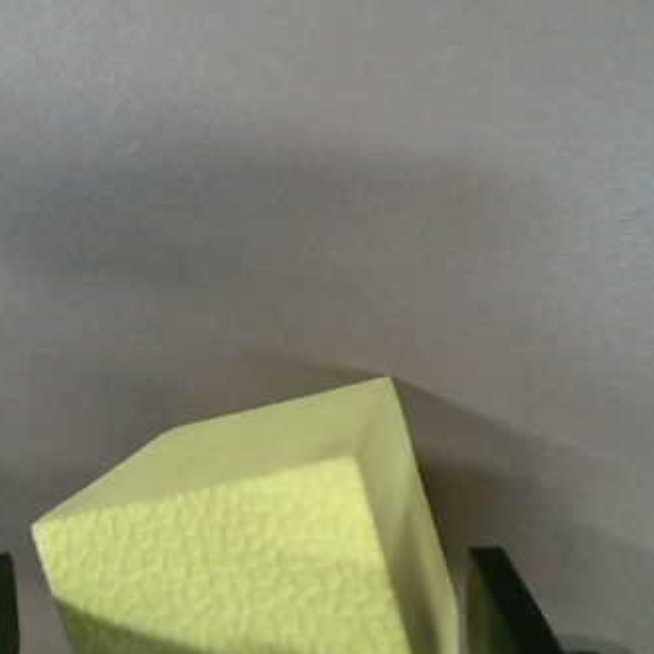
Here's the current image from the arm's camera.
Measure the sideways offset of the yellow block near (251, 583) from the jaws.

My estimate is 0.4 cm right.

